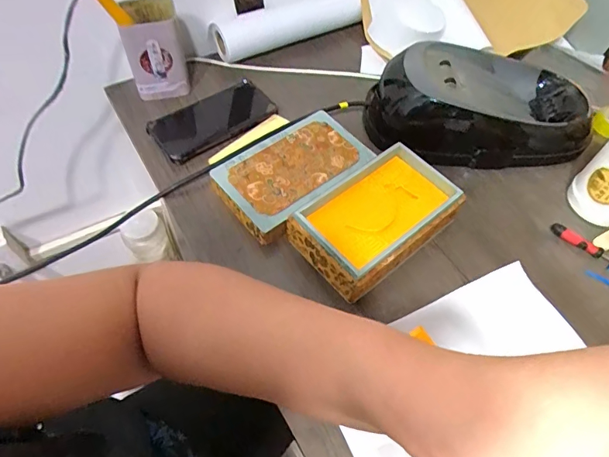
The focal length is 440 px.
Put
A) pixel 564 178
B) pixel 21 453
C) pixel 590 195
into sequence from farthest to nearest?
1. pixel 564 178
2. pixel 590 195
3. pixel 21 453

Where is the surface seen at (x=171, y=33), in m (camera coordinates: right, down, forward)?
(-0.178, -0.261, 0.589)

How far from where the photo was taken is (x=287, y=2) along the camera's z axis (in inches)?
28.51

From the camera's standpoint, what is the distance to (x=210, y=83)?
0.628 meters

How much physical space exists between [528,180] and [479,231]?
0.116 metres

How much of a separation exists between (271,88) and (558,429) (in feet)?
1.891

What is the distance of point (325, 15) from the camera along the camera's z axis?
82.3cm

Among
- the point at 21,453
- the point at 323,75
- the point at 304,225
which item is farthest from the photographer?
the point at 323,75

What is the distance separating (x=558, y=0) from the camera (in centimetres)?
65.9

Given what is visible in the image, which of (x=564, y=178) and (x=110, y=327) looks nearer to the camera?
(x=110, y=327)

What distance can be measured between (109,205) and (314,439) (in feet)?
1.883

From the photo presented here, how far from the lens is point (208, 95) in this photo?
24.70 inches

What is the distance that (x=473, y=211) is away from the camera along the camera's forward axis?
54.6cm

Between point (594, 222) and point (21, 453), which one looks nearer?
point (21, 453)

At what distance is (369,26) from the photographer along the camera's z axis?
2.288 ft

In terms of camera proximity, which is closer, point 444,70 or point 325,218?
point 325,218

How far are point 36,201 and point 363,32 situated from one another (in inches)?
24.30

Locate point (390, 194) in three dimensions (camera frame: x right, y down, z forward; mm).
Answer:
(100, -40, 511)

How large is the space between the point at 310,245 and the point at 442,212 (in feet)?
0.498

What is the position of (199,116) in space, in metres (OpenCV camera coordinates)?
(-0.154, -0.164, 0.644)

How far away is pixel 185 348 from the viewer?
0.256 meters

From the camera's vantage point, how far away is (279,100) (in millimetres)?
624

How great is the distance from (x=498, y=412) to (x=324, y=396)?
8.1cm
